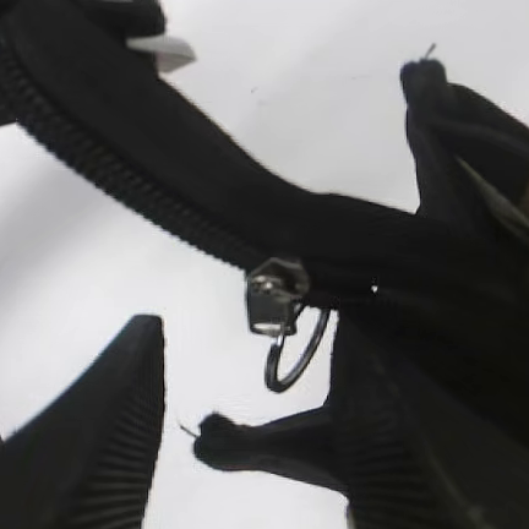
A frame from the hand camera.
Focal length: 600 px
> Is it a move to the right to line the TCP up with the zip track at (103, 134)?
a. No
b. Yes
a.
